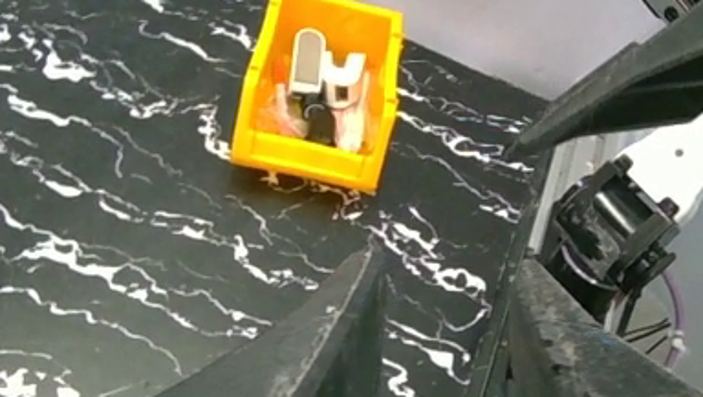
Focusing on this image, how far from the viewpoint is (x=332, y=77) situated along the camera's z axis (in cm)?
71.9

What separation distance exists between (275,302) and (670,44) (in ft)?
1.443

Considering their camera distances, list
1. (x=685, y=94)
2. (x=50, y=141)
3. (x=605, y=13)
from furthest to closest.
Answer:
(x=605, y=13) → (x=50, y=141) → (x=685, y=94)

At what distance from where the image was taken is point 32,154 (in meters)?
0.641

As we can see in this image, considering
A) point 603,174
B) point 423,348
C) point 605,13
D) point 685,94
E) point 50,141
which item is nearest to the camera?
point 685,94

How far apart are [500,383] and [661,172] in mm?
201

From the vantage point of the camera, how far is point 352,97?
718 mm

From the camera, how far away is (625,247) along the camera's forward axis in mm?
537

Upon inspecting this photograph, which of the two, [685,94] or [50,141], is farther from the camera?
[50,141]

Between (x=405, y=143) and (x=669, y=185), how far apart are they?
10.69 inches

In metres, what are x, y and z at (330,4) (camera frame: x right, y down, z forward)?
(-0.017, -0.177, 0.723)

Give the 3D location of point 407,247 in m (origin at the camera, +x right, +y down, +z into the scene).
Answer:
(0.049, 0.041, 0.662)

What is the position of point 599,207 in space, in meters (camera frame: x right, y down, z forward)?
(0.179, 0.006, 0.551)

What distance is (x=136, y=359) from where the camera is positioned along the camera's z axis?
0.553 metres

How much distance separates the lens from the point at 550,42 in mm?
822

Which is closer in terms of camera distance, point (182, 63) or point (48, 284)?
point (48, 284)

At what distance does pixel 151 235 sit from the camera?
2.022 ft

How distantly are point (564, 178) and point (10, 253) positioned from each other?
47.2 centimetres

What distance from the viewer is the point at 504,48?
0.841 meters

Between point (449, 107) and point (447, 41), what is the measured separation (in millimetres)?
97

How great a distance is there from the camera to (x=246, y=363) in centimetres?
9.5

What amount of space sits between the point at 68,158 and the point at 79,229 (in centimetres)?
6.9

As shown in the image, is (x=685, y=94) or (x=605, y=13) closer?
(x=685, y=94)
